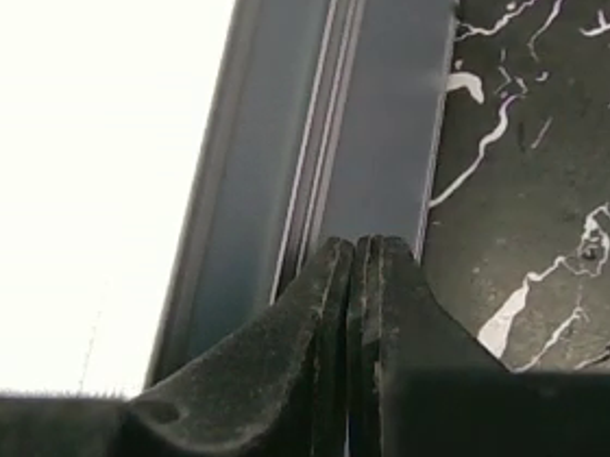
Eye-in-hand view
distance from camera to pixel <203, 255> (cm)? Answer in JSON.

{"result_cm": 13}

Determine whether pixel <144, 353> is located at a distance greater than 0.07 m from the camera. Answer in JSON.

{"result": true}

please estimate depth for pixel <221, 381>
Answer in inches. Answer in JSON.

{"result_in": 3}

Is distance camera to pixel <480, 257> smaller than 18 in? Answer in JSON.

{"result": true}

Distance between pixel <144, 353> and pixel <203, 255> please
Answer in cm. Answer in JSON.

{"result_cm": 2}

